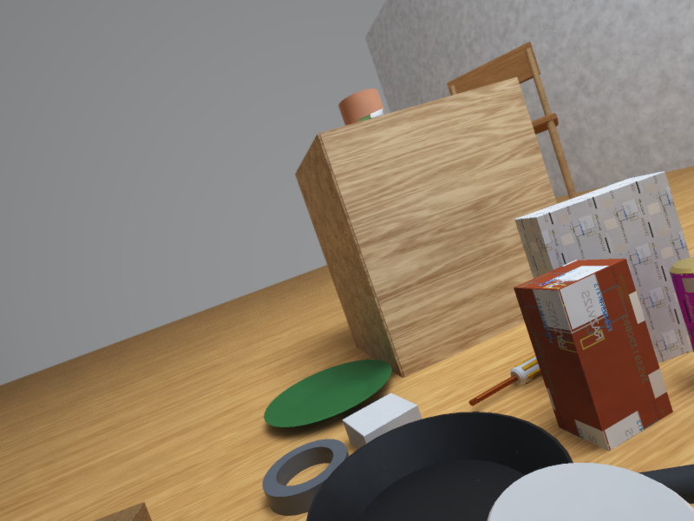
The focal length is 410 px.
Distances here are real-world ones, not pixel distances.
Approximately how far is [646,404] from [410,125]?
1.822 feet

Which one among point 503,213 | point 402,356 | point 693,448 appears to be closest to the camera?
point 693,448

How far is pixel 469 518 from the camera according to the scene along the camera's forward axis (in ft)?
1.21

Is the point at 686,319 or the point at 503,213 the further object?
the point at 503,213

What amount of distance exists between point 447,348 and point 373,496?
373 millimetres

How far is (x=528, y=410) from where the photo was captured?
512mm

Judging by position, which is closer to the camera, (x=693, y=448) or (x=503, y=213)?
(x=693, y=448)

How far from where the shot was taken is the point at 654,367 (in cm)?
41.5

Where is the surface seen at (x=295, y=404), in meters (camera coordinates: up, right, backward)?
(-0.274, -0.099, -0.790)

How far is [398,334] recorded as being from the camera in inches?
29.38

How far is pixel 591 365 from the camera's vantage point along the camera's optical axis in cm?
39.4

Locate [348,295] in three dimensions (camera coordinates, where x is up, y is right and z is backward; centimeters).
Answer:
(-8.0, 0.3, -93.5)

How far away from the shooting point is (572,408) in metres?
0.42

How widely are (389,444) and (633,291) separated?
305mm

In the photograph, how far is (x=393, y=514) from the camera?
1.342 ft

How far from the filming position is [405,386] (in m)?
0.71

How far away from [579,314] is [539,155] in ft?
1.75

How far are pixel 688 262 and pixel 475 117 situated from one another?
469 mm

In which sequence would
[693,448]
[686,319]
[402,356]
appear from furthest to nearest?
[402,356] → [686,319] → [693,448]

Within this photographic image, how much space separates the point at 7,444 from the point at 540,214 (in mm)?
1717

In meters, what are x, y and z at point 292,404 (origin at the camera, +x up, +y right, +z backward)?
(-0.275, -0.104, -0.790)

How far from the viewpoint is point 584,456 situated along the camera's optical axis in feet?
1.32
